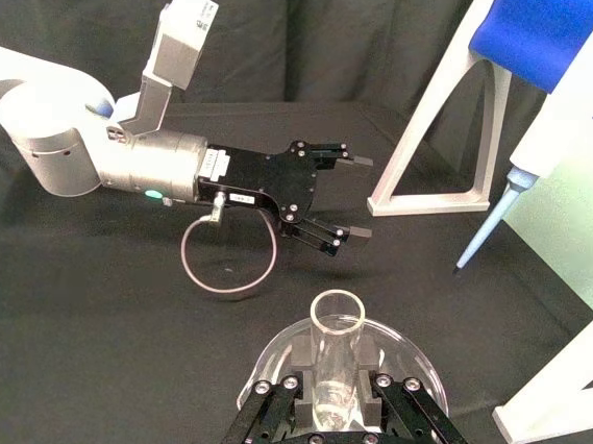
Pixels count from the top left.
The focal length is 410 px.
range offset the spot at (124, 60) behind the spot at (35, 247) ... 25.1 cm.
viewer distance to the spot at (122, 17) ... 62.8 cm.
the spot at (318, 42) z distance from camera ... 71.2 cm.
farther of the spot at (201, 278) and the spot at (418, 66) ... The spot at (418, 66).
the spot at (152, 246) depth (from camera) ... 43.8 cm.
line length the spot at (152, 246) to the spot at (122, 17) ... 40.7 cm.
